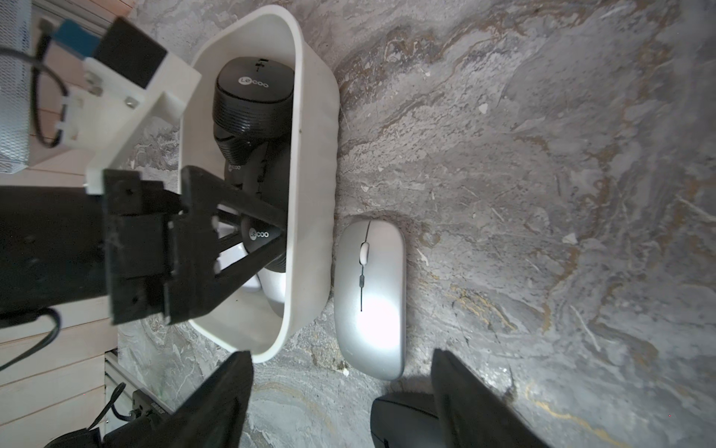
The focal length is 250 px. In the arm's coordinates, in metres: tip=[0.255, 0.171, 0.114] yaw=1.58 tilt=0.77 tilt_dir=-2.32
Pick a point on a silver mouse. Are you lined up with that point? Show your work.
Silver mouse: at (370, 299)
Going straight down, the gripper lands at: (427, 302)
Gap right in the image ≈ -0.033 m
Gap up in the image ≈ 0.002 m
Image right, in the arm's axes = (cos(yaw), sin(yaw)) = (cos(1.58), sin(1.58)) = (-0.009, 1.000)
Image up, in the arm's axes = (-sin(yaw), cos(yaw)) = (-1.000, -0.009)
Move = gap right * image right + gap up * image up = -0.033 * (-0.009, 1.000) + 0.002 * (-1.000, -0.009) = (-0.002, -0.033) m
Target = tip + move = (0.255, 0.171) + (-0.002, -0.033) = (0.253, 0.138) m
Length of the move = sqrt((-0.002)^2 + (-0.033)^2) = 0.033 m
Lined up (within 0.02 m)? 0.033 >= 0.02, so no
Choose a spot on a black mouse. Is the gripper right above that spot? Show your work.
Black mouse: at (403, 419)
Going straight down, the gripper lands at: (427, 302)
Gap right in the image ≈ -0.009 m
Gap up in the image ≈ -0.068 m
Image right, in the arm's axes = (cos(yaw), sin(yaw)) = (cos(1.58), sin(1.58)) = (-0.009, 1.000)
Image up, in the arm's axes = (-sin(yaw), cos(yaw)) = (-1.000, -0.009)
Move = gap right * image right + gap up * image up = -0.009 * (-0.009, 1.000) + (-0.068) * (-1.000, -0.009) = (0.068, -0.008) m
Target = tip + move = (0.255, 0.171) + (0.068, -0.008) = (0.323, 0.163) m
Length of the move = sqrt(0.068^2 + (-0.008)^2) = 0.068 m
Lined up (within 0.02 m)? 0.068 >= 0.02, so no
